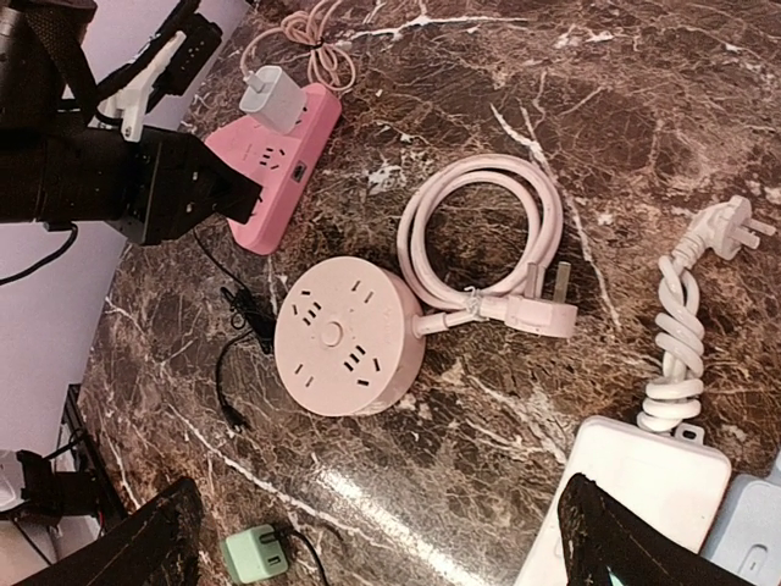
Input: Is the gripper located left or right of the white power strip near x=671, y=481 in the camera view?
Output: left
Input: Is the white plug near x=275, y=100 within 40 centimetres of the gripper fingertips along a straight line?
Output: yes
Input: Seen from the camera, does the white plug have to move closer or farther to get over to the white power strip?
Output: closer
